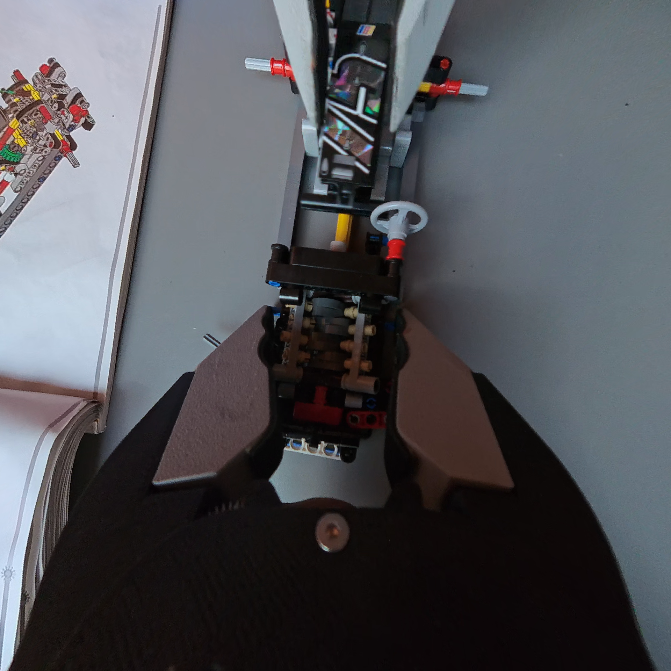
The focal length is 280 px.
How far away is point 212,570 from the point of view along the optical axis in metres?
0.045

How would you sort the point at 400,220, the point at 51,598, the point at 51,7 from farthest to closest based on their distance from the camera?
the point at 51,7, the point at 400,220, the point at 51,598

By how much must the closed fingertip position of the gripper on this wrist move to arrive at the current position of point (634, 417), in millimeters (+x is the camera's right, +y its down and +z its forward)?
(165, 60, 3)

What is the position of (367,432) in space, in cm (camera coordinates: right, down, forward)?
(1.6, 4.7, 13.7)

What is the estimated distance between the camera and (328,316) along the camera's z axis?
13.0 centimetres

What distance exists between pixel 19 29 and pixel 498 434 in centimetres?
33.5

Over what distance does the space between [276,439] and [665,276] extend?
0.232 meters

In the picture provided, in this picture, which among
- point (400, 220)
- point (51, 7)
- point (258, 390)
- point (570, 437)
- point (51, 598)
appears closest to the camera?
point (51, 598)

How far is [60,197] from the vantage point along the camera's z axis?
0.163 m

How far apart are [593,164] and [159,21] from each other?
0.914ft

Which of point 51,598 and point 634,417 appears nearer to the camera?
point 51,598

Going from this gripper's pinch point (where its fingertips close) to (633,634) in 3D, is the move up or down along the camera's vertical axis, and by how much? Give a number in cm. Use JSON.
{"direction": "down", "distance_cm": 6.0}

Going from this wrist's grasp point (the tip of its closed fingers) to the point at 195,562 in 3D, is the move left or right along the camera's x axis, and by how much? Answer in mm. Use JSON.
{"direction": "left", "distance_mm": 23}

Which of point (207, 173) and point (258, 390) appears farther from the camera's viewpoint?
point (207, 173)

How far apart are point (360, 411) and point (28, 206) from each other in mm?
220

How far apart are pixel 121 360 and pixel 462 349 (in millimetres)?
193

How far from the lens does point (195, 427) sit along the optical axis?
0.240 feet

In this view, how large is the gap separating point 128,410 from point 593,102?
0.329 m

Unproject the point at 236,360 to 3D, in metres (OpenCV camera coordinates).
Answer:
(-0.034, 0.009, 0.096)

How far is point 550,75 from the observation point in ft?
0.572

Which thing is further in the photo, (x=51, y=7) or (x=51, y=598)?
(x=51, y=7)

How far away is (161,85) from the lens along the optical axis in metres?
0.175

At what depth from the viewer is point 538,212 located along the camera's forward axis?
0.167 m

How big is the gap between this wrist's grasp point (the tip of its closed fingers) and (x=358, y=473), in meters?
0.091

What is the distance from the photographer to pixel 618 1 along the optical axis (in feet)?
0.586

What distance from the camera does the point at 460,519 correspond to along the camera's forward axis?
0.053 meters

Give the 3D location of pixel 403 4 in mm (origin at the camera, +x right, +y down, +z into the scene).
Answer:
(20, -100, 85)
